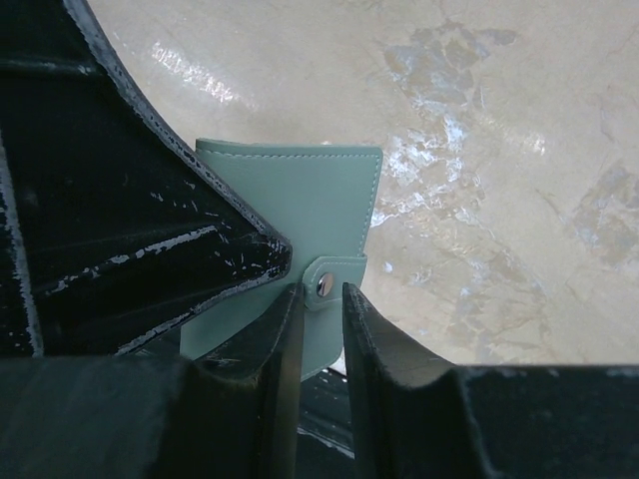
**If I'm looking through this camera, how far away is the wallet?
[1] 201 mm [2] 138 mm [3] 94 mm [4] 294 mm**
[2] 138 mm

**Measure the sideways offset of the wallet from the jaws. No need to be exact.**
Left 3 mm.

